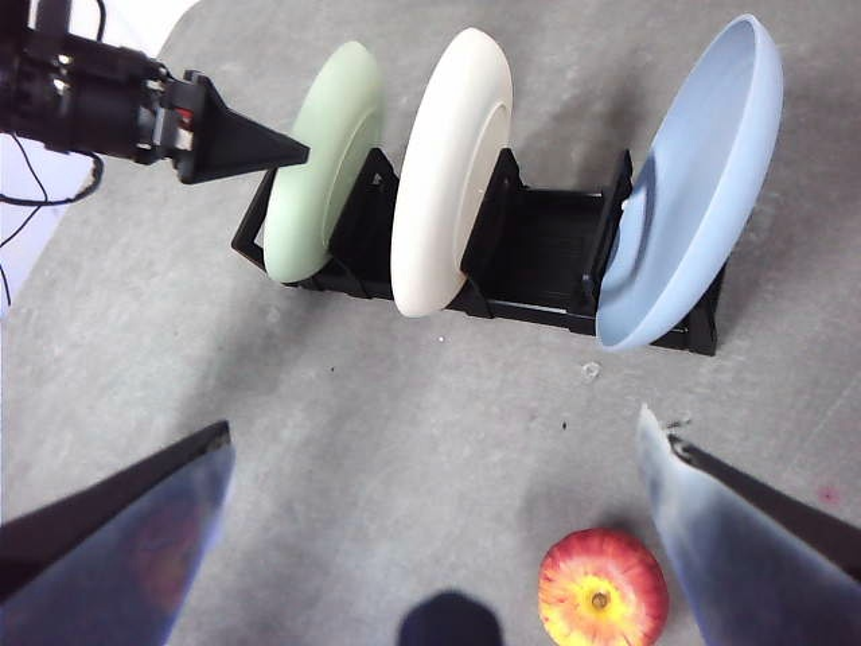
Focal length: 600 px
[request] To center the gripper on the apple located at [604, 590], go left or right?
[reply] Right
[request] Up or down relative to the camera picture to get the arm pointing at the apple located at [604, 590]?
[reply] Down
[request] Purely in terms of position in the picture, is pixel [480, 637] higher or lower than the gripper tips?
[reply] Lower
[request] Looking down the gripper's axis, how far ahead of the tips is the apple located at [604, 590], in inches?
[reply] 5.3 in
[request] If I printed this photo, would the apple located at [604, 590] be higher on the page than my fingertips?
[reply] No
